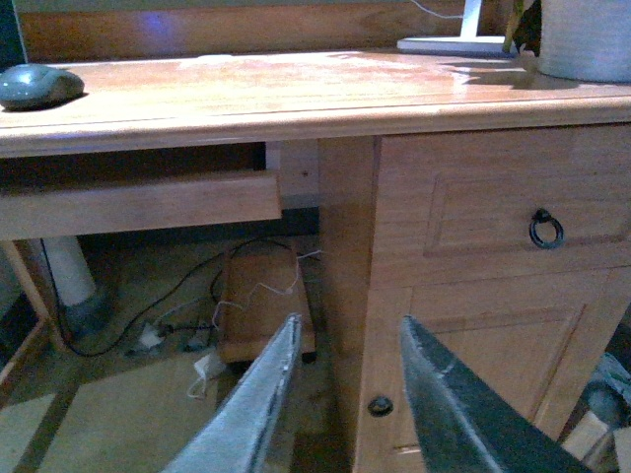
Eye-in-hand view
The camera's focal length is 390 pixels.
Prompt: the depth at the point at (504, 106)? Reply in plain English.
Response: In camera coordinates, the point at (504, 106) has a depth of 376 millimeters.

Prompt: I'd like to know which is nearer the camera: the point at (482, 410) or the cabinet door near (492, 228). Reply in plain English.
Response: Depth-wise, of the point at (482, 410) and the cabinet door near (492, 228), the nearer is the point at (482, 410).

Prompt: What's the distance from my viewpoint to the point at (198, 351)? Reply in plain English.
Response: The camera sees the point at (198, 351) at a depth of 1131 millimeters.

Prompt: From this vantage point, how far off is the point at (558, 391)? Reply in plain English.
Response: Relative to the camera, the point at (558, 391) sits at a depth of 685 millimeters.

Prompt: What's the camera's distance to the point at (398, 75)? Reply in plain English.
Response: The point at (398, 75) sits 514 millimeters from the camera.

